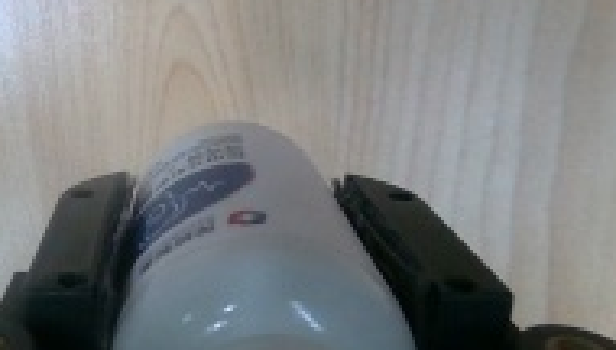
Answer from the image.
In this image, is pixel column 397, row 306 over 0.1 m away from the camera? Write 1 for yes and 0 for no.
0

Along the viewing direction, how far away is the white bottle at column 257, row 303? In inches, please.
2.7

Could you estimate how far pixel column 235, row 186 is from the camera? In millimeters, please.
86

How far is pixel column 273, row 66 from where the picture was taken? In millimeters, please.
205

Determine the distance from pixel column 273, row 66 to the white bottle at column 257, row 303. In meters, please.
0.143

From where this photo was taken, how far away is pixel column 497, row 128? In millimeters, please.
226

